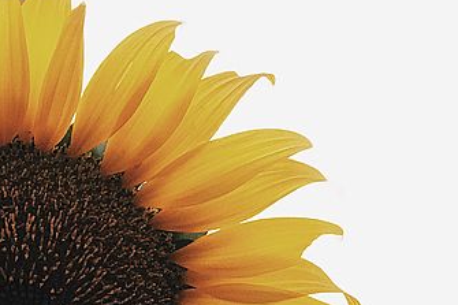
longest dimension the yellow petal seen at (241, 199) 5.0 centimeters.
